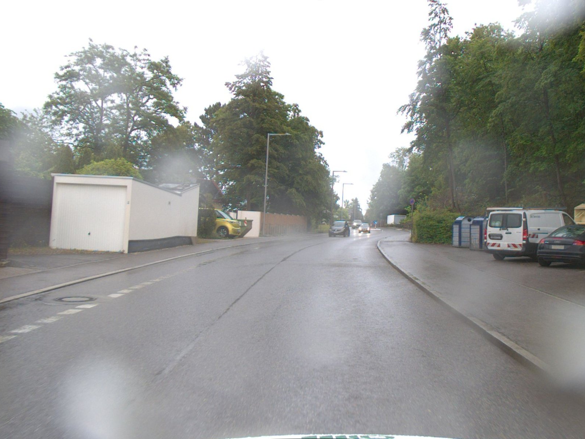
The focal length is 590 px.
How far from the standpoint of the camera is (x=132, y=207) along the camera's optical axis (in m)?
21.3

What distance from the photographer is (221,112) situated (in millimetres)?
71986

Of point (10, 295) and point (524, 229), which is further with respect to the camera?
point (524, 229)

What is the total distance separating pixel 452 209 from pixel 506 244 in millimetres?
24818

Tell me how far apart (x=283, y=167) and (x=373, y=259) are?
39.6 metres

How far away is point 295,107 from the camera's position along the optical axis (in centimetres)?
6882

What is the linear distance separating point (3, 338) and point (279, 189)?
204ft

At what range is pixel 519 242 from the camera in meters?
21.0

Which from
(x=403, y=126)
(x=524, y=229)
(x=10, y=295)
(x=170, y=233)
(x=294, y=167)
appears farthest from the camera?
(x=294, y=167)

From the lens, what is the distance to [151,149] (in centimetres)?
4909

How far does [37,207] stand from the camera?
20.6 metres

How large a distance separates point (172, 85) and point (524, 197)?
28954mm

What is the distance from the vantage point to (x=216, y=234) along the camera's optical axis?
123 feet

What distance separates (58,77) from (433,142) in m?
30.8

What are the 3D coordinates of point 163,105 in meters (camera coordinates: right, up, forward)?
(-10.06, 8.53, 46.74)

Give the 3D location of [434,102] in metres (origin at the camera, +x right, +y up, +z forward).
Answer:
(10.23, 8.02, 41.96)

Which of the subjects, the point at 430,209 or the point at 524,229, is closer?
the point at 524,229

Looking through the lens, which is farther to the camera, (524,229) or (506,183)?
(506,183)

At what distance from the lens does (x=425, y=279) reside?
1432 cm

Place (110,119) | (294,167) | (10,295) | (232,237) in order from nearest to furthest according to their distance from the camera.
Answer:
(10,295), (232,237), (110,119), (294,167)

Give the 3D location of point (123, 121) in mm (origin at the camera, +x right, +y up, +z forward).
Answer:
(-13554, 7510, 48019)

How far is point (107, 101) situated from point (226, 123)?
49.6 feet

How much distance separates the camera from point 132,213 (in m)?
21.3
